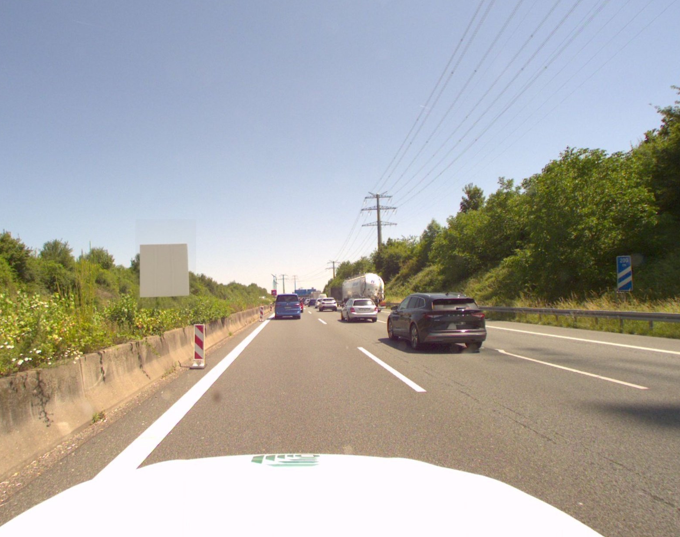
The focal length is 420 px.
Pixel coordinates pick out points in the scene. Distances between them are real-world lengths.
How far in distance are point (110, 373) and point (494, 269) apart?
37845 millimetres

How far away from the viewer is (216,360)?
30.3ft

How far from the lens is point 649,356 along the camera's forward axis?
10.8m

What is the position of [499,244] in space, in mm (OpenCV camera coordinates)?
(15141, -2196, 44361)

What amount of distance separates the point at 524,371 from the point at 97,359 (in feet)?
25.1

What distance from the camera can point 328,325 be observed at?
75.1 feet

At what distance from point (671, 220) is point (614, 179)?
3.55m

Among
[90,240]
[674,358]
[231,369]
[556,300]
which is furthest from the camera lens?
[556,300]

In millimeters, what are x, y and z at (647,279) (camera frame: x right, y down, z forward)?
(14105, 638, 22138)

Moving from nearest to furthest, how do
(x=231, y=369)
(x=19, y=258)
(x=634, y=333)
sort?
(x=231, y=369), (x=634, y=333), (x=19, y=258)

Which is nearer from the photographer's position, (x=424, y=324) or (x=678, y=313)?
(x=424, y=324)

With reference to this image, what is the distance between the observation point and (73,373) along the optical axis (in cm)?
467

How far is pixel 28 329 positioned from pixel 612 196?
27.1m

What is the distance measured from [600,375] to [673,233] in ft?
79.1

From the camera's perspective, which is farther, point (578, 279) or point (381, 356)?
point (578, 279)

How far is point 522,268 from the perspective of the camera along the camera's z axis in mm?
28581

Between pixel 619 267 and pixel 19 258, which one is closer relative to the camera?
pixel 619 267

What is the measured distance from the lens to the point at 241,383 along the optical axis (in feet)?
24.3

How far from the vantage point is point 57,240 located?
170 feet

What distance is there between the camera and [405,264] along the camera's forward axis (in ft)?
247

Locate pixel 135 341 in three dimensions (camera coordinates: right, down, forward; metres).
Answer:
(-3.69, 1.28, 7.00)

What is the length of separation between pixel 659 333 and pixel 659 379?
378 inches

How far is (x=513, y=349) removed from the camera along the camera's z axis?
40.0ft
